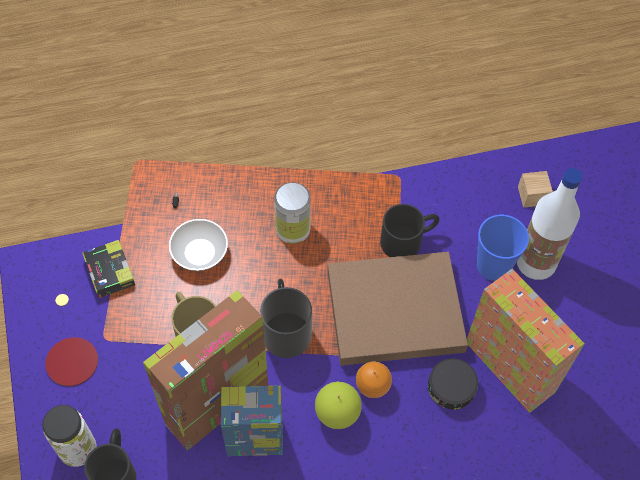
depth of the box located at <207, 367> = 1.54 m
the can located at <292, 212> depth value = 1.84 m
the mug located at <286, 318> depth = 1.87 m
